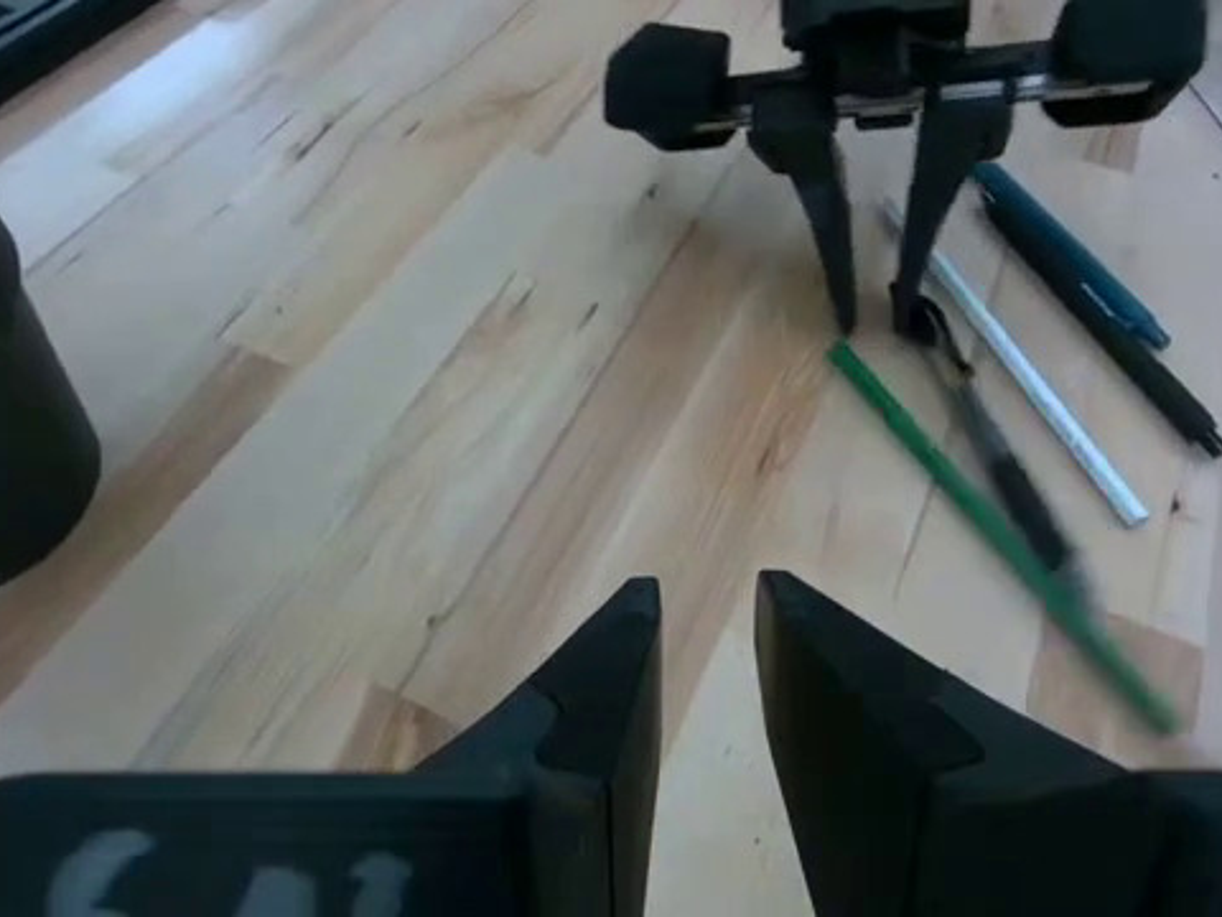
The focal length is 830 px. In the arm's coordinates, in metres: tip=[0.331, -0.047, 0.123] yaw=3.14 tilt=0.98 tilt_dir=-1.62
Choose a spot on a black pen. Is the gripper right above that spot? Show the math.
Black pen: at (1146, 373)
Where the gripper would land: (635, 835)
Error right in the image ≈ 0.187 m
Error up in the image ≈ 0.155 m
Image right, in the arm's axes = (cos(yaw), sin(yaw)) = (cos(3.14), sin(3.14)) = (-1.000, 0.002)
Image up, in the arm's axes = (-sin(yaw), cos(yaw)) = (-0.002, -1.000)
Move = error right × image right + error up × image up = 0.187 × (-1.000, 0.002) + 0.155 × (-0.002, -1.000) = (-0.187, -0.155) m
Goal = tip + move = (0.331, -0.047) + (-0.187, -0.155) = (0.144, -0.202) m
Distance to move = √((-0.187)² + (-0.155)²) = 0.243 m
Lined up (within 0.02 m)? 0.243 ≥ 0.02, so no
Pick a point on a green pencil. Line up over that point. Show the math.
Green pencil: at (1062, 602)
Where the gripper would land: (635, 835)
Error right in the image ≈ 0.133 m
Error up in the image ≈ 0.067 m
Image right, in the arm's axes = (cos(yaw), sin(yaw)) = (cos(3.14), sin(3.14)) = (-1.000, 0.002)
Image up, in the arm's axes = (-sin(yaw), cos(yaw)) = (-0.002, -1.000)
Move = error right × image right + error up × image up = 0.133 × (-1.000, 0.002) + 0.067 × (-0.002, -1.000) = (-0.133, -0.067) m
Goal = tip + move = (0.331, -0.047) + (-0.133, -0.067) = (0.198, -0.114) m
Distance to move = √((-0.133)² + (-0.067)²) = 0.149 m
Already lined up (within 0.02 m)? 0.149 ≥ 0.02, so no
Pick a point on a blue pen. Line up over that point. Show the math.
Blue pen: at (1118, 304)
Where the gripper would land: (635, 835)
Error right in the image ≈ 0.186 m
Error up in the image ≈ 0.187 m
Image right, in the arm's axes = (cos(yaw), sin(yaw)) = (cos(3.14), sin(3.14)) = (-1.000, 0.002)
Image up, in the arm's axes = (-sin(yaw), cos(yaw)) = (-0.002, -1.000)
Move = error right × image right + error up × image up = 0.186 × (-1.000, 0.002) + 0.187 × (-0.002, -1.000) = (-0.186, -0.187) m
Goal = tip + move = (0.331, -0.047) + (-0.186, -0.187) = (0.145, -0.234) m
Distance to move = √((-0.186)² + (-0.187)²) = 0.264 m
Already lined up (within 0.02 m)? 0.264 ≥ 0.02, so no
